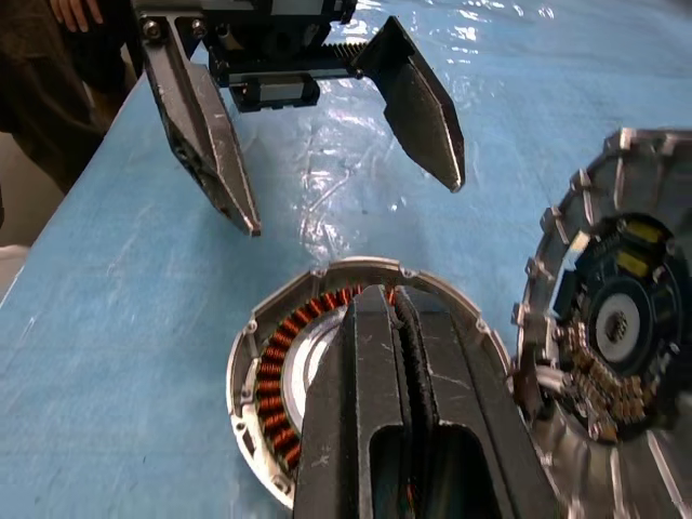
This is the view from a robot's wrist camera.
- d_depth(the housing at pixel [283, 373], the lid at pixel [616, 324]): 4.4 centimeters.
